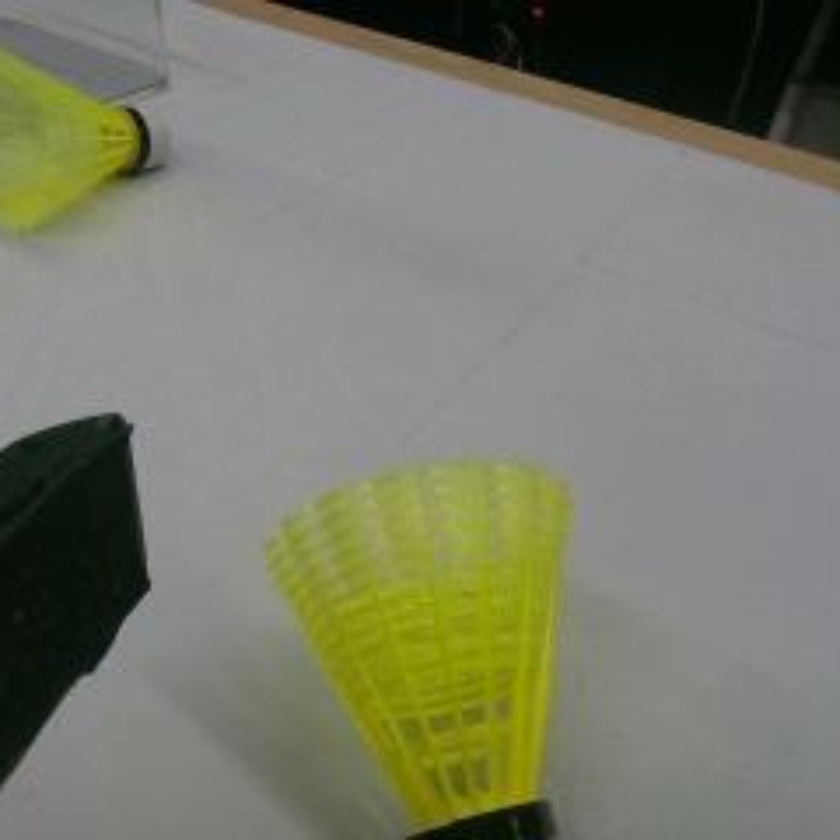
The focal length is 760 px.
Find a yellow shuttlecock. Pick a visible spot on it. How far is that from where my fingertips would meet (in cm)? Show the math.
Where the fingertips would meet: pixel (506, 464), depth ≈ 11.2 cm
Yellow shuttlecock: pixel (43, 141), depth ≈ 28.5 cm
Forward = object depth - fingertip depth = 28.5 - 11.2 = 17.3 cm
Right of the fingertips ≈ -16.1 cm
Down from the fingertips ≈ -11.1 cm
Distance = sqrt(forward^2 + right^2 + down^2) = sqrt(17.3^2 + (-16.1)^2 + (-11.1)^2) = 26.1 cm
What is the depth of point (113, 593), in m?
0.08
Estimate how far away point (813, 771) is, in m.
0.16
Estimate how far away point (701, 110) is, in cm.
155.8
